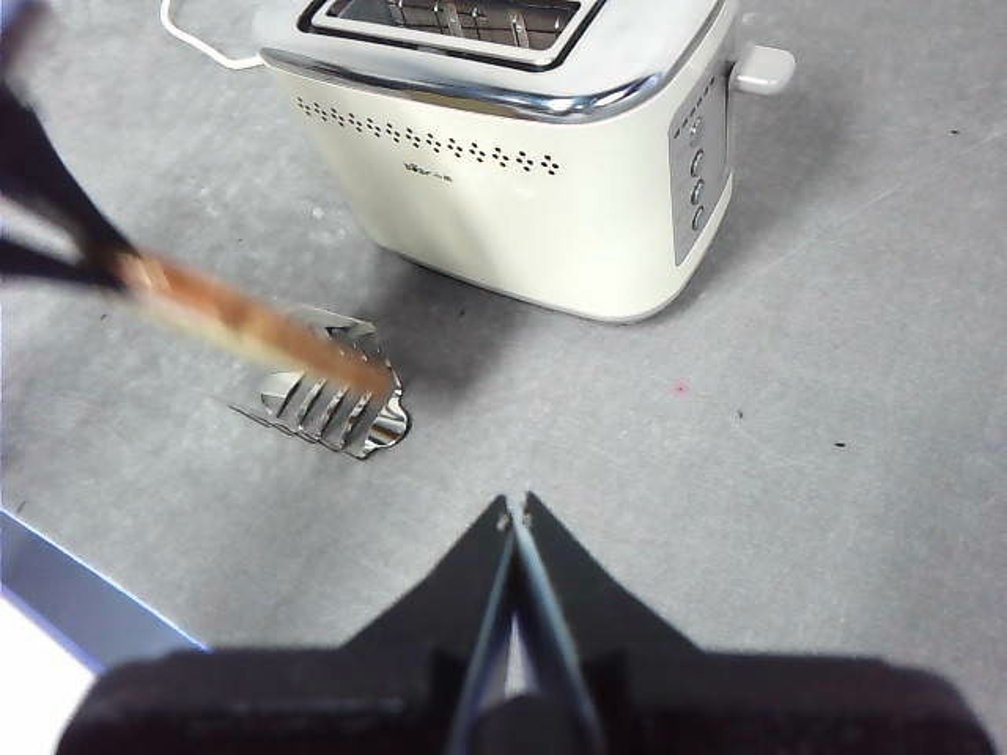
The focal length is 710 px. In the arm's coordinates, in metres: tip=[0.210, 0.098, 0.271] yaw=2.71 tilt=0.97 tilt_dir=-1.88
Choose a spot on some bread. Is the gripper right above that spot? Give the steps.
Bread: at (254, 323)
Where the gripper would land: (609, 743)
Gap right in the image ≈ -0.132 m
Gap up in the image ≈ 0.143 m
Image right, in the arm's axes = (cos(yaw), sin(yaw)) = (cos(2.71), sin(2.71)) = (-0.908, 0.418)
Image up, in the arm's axes = (-sin(yaw), cos(yaw)) = (-0.418, -0.908)
Move = gap right · image right + gap up · image up = -0.132 · (-0.908, 0.418) + 0.143 · (-0.418, -0.908) = (0.060, -0.185) m
New position = tip + move = (0.210, 0.098) + (0.060, -0.185) = (0.270, -0.087) m
Distance to move = √(0.060² + (-0.185)²) = 0.194 m
Lined up (within 0.02 m)? 0.194 ≥ 0.02, so no
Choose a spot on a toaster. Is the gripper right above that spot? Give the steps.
Toaster: at (504, 158)
Where the gripper would land: (609, 743)
Gap right in the image ≈ -0.026 m
Gap up in the image ≈ 0.234 m
Image right, in the arm's axes = (cos(yaw), sin(yaw)) = (cos(2.71), sin(2.71)) = (-0.908, 0.418)
Image up, in the arm's axes = (-sin(yaw), cos(yaw)) = (-0.418, -0.908)
Move = gap right · image right + gap up · image up = -0.026 · (-0.908, 0.418) + 0.234 · (-0.418, -0.908) = (-0.074, -0.223) m
New position = tip + move = (0.210, 0.098) + (-0.074, -0.223) = (0.136, -0.125) m
Distance to move = √((-0.074)² + (-0.223)²) = 0.235 m
Lined up (within 0.02 m)? 0.235 ≥ 0.02, so no
